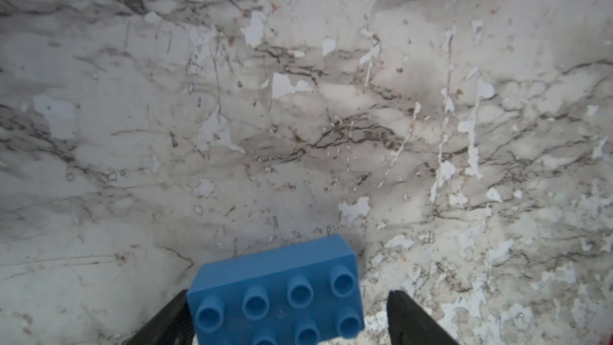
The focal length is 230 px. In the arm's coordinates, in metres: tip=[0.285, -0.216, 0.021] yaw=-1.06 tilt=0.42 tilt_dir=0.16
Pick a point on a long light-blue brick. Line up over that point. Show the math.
Long light-blue brick: pixel (278, 300)
Spot straight below the gripper: (289, 299)
Error right in the picture ≈ -0.006 m
Error up in the picture ≈ 0.008 m
Picture right, in the arm's axes = (cos(yaw), sin(yaw)) = (cos(-1.06), sin(-1.06)) = (0.489, -0.872)
Picture up, in the arm's axes = (-sin(yaw), cos(yaw)) = (0.872, 0.489)
Move = error right · picture right + error up · picture up = -0.006 · (0.489, -0.872) + 0.008 · (0.872, 0.489) = (0.004, 0.009) m
New position = tip + move = (0.285, -0.216) + (0.004, 0.009) = (0.289, -0.207) m
Length of the move = √(0.004² + 0.009²) = 0.010 m
Lined up before moving (within 0.02 m)? 0.010 < 0.02, so yes
